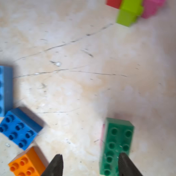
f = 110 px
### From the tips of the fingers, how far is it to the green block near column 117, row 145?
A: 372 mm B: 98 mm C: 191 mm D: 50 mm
D

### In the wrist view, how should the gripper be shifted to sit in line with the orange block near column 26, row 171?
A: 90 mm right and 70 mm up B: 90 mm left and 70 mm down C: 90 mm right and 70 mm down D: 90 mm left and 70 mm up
B

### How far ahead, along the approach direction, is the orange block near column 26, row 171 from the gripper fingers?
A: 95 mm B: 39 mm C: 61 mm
B

